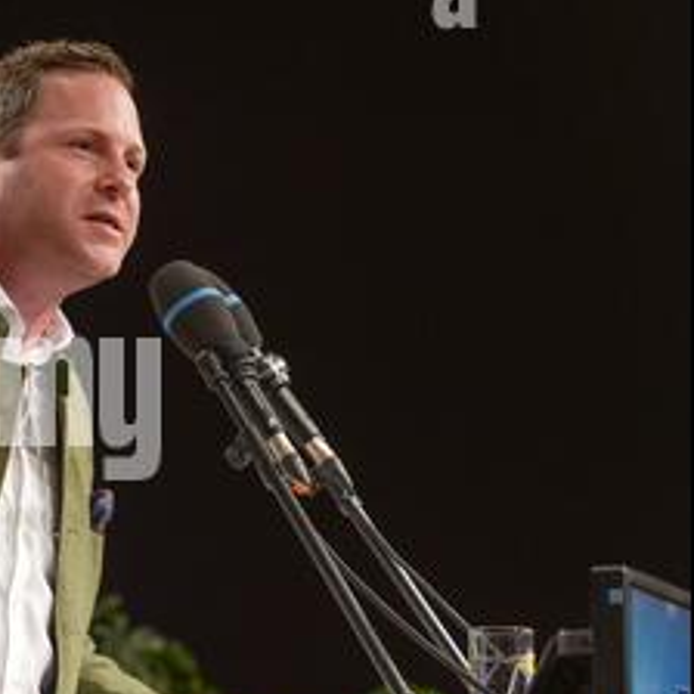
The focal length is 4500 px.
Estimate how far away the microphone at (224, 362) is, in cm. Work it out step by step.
Edge pixels: (156, 270), (312, 487)
Real span across the line of sight ≈ 25.5 cm
Span in pixels = sqrt((312 - 156)^2 + (487 - 270)^2) = 267 px
Distance = focal length * real span / span in pixels = 4500 * 25.5 / 267 = 429.8 cm
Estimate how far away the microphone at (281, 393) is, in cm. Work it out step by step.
Edge pixels: (223, 294), (355, 487)
Real span across the line of sight ≈ 21.5 cm
Span in pixels = sqrt((355 - 223)^2 + (487 - 294)^2) = 234 px
Distance = focal length * real span / span in pixels = 4500 * 21.5 / 234 = 413.5 cm
